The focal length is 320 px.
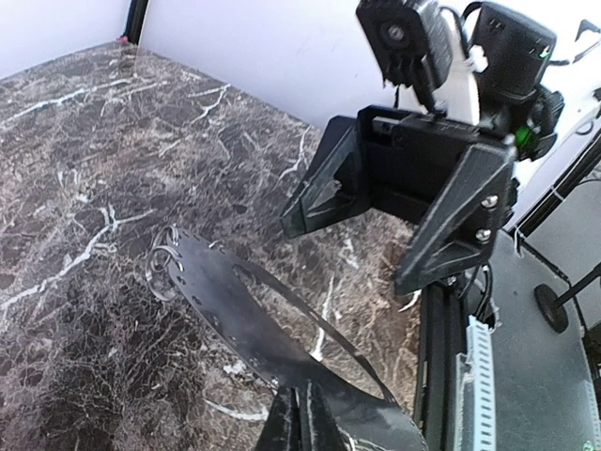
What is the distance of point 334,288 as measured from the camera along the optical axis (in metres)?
0.326

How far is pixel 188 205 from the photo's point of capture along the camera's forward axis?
32.3 cm

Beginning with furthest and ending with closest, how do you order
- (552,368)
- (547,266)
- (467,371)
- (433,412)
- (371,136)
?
(547,266) → (552,368) → (467,371) → (433,412) → (371,136)

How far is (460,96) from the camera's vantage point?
15.6 cm

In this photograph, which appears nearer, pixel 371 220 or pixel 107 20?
pixel 371 220

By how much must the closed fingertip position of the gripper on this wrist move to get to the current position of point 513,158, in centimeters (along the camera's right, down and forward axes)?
(10.1, -8.6, 3.3)

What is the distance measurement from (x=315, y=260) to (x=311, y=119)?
1.256 ft

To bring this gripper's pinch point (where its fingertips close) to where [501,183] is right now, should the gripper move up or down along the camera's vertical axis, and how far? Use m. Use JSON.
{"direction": "up", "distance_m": 0.074}

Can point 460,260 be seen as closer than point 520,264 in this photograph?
Yes

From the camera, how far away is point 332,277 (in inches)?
13.16

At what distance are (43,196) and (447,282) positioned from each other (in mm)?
483

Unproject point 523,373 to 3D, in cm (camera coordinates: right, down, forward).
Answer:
(32.6, 20.7, 34.1)

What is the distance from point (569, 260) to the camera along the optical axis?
0.657m

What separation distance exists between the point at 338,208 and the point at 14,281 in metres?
0.257

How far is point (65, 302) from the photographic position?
0.202 meters

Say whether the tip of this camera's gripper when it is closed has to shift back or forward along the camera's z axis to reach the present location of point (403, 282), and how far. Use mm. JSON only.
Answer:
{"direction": "forward", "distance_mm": 28}

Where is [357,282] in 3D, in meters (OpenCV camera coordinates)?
(0.070, 0.060, 0.344)

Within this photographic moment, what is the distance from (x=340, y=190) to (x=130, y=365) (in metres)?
0.190

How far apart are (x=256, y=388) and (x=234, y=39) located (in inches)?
24.64

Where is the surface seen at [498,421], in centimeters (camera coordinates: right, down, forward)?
(23.7, 22.4, 27.2)

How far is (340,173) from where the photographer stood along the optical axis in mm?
194

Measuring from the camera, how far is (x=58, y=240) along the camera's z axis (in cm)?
23.2

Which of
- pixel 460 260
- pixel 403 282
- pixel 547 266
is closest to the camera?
pixel 403 282

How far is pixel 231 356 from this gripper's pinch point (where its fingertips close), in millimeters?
158

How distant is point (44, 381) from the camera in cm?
15.8

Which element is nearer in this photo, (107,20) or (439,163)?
(439,163)

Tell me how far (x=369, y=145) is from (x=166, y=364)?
20.7cm
